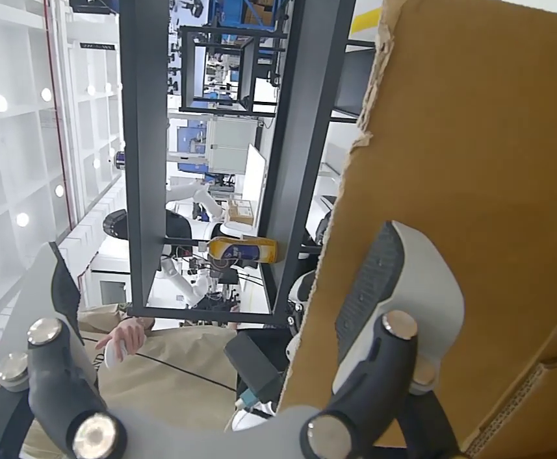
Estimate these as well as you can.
In camera coordinates, the spot at pixel [284, 221] has a depth of seventy-five centimetres.
The depth of the spot at pixel [263, 390] is thirty centimetres.
The estimated distance from the spot at pixel [263, 390] to the spot at pixel [284, 221] is forty-eight centimetres.
The spot at pixel [449, 0] has a depth from the camera of ten centimetres.
